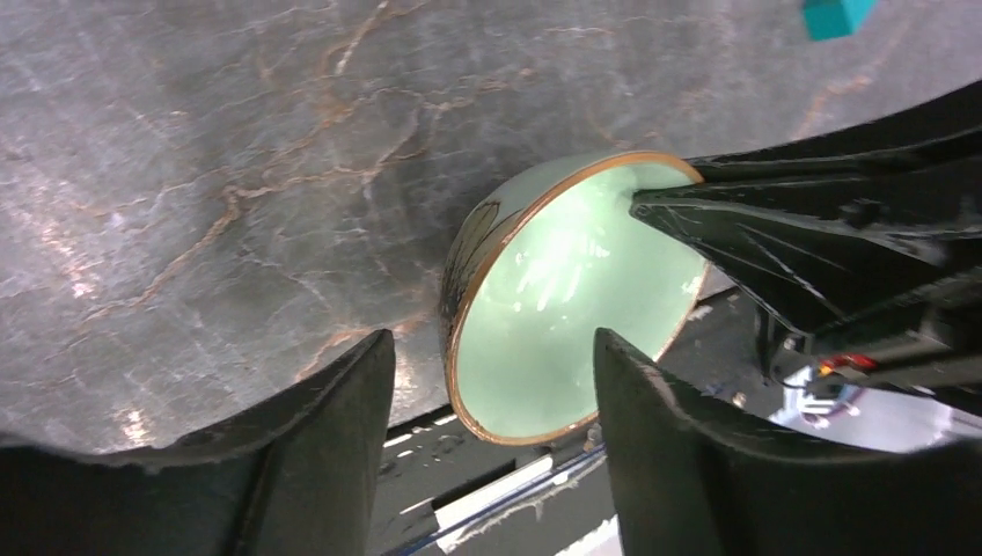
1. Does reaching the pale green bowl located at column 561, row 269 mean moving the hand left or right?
Right
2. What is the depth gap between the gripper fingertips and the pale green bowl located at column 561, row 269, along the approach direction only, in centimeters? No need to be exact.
About 6 cm
